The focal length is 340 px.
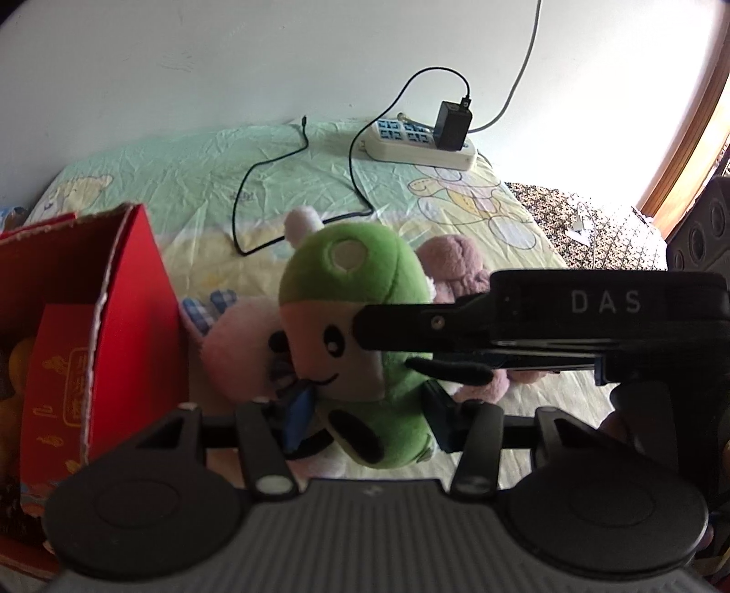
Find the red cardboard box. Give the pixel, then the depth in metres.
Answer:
(132, 291), 0.137 metres

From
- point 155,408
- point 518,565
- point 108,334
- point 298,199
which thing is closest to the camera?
point 518,565

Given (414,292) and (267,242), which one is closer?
(414,292)

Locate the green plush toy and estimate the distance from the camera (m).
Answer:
(356,273), 0.135 m

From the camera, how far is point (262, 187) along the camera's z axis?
381 millimetres

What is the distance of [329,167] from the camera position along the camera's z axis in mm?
427

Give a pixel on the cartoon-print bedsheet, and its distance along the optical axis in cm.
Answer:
[192, 182], 37.3 cm

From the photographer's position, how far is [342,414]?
0.139 meters

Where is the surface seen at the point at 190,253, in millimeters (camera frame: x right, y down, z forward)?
(-184, -50, 298)

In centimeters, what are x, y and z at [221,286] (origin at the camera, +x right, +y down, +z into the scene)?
(-13.7, -1.5, 27.9)

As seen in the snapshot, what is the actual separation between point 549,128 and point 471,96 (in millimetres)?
237

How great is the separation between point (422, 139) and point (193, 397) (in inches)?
17.27

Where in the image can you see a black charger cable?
(235, 200)

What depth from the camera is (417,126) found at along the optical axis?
1.584 feet

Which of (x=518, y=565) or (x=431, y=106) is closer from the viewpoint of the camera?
(x=518, y=565)

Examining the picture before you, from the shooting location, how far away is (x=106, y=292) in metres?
0.114

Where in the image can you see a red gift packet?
[54, 364]

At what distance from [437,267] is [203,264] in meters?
0.215

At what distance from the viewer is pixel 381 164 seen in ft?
1.475

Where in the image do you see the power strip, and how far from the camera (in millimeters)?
(419,146), 442 millimeters

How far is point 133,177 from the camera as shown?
370 mm

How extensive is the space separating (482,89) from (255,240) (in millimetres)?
523

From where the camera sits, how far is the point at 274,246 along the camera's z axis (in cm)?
31.9
